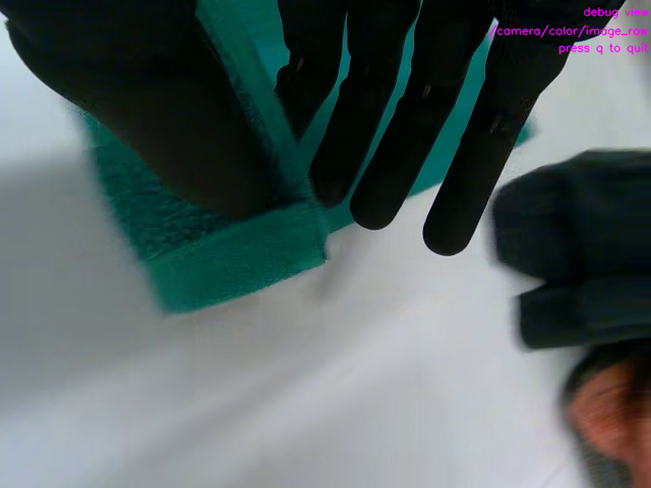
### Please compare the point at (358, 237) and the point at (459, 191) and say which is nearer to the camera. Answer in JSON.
{"estimate": "point at (459, 191)"}

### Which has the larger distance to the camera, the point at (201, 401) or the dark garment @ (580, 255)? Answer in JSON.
{"estimate": "dark garment @ (580, 255)"}

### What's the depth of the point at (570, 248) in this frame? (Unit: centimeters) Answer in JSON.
{"estimate_cm": 24.3}

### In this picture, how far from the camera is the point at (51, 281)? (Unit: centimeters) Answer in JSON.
{"estimate_cm": 14.4}

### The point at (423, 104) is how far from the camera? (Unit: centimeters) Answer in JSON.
{"estimate_cm": 12.4}

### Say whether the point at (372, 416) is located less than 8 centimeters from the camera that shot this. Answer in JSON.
{"estimate": false}

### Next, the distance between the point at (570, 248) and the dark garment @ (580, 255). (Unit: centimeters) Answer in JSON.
{"estimate_cm": 0.7}

